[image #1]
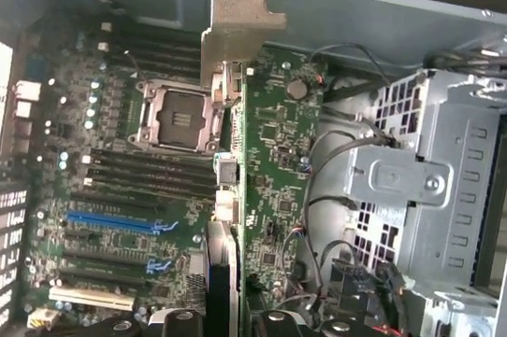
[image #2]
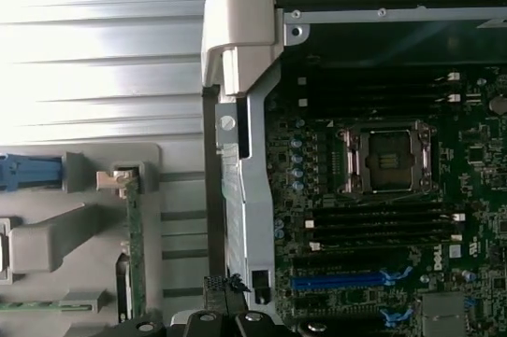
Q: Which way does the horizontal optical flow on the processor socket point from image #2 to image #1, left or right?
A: Left
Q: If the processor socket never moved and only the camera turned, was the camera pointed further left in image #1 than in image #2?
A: No
